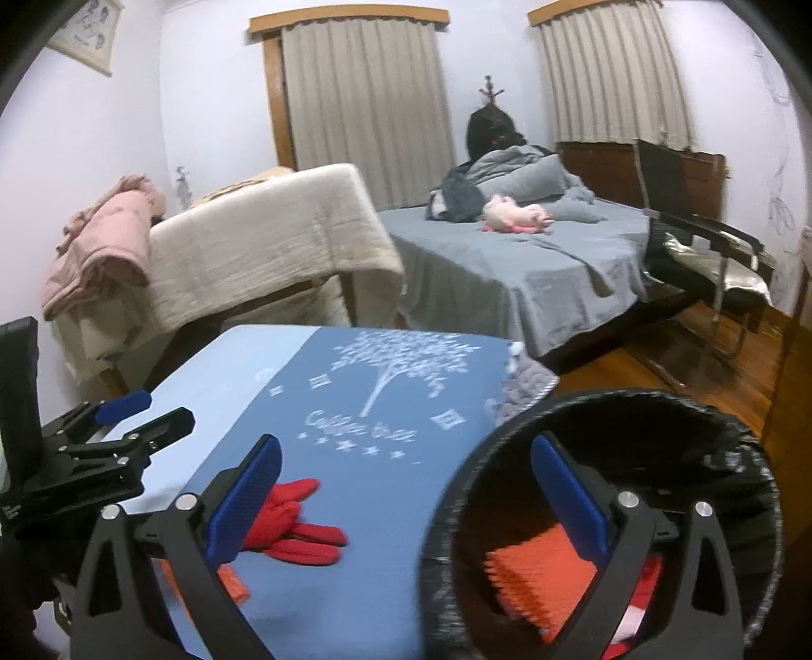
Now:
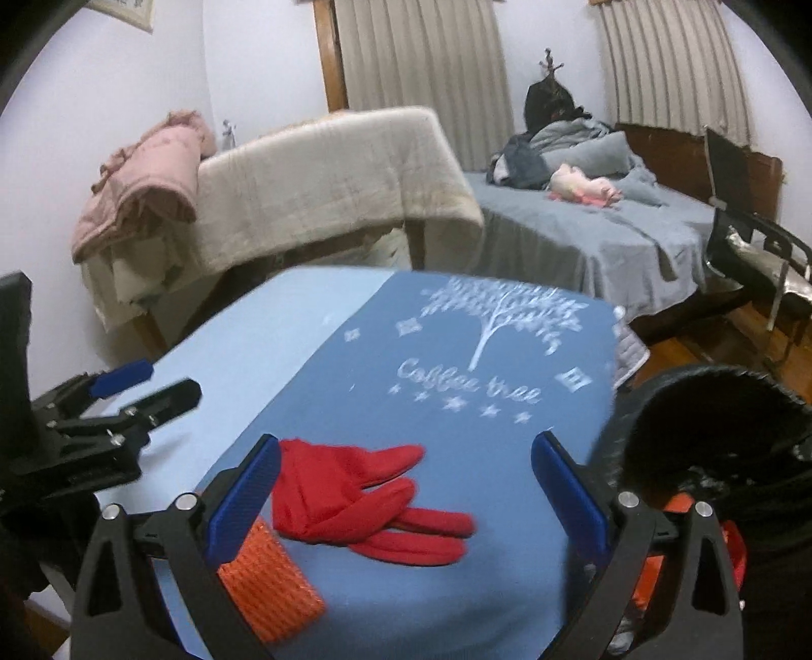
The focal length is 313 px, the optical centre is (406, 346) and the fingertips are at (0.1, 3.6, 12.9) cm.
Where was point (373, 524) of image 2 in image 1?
[272, 534]
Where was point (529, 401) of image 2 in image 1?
[405, 441]
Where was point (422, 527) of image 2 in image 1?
[308, 537]
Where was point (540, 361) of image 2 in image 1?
[423, 404]
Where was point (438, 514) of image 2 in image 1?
[318, 528]
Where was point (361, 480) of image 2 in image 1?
[272, 505]
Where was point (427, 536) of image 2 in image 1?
[313, 544]
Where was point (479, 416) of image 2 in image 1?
[363, 455]
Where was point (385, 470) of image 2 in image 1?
[289, 497]
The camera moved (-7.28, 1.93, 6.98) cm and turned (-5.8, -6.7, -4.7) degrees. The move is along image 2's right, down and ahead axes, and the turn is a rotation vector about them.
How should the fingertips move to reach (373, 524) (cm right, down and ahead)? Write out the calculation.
In image 1: (272, 534)
Lens distortion: too large to triangulate
Depth ≈ 15.9 cm
Right of the camera ≈ -1.9 cm
Down from the camera ≈ 10.3 cm
From the fingertips = (right, down, depth) - fingertips = (-1.9, 10.3, 15.9) - (0.1, 3.6, 12.9) = (-2.0, 6.7, 3.0) cm
Would the fingertips close on that exact spot? no
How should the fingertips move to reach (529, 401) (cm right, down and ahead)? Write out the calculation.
In image 1: (405, 441)
Lens distortion: too large to triangulate
Depth ≈ 23.9 cm
Right of the camera ≈ 10.0 cm
Down from the camera ≈ 4.5 cm
From the fingertips = (right, down, depth) - fingertips = (10.0, 4.5, 23.9) - (0.1, 3.6, 12.9) = (9.9, 0.9, 11.0) cm
Would the fingertips close on that exact spot? no
